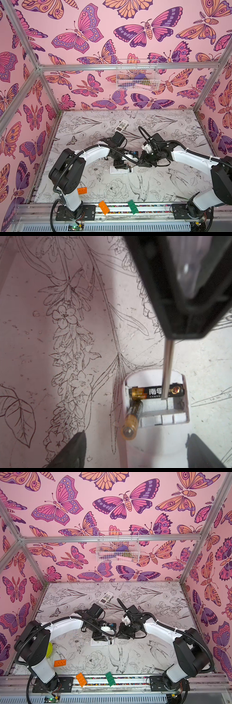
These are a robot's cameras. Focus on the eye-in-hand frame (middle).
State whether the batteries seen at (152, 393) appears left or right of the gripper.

Should be right.

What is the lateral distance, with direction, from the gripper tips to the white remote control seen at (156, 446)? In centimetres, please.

Looks like 1.8 cm right.

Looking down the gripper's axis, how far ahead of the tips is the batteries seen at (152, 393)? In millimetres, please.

41 mm or so.

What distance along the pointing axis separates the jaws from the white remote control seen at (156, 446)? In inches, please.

Close to 0.7 in.

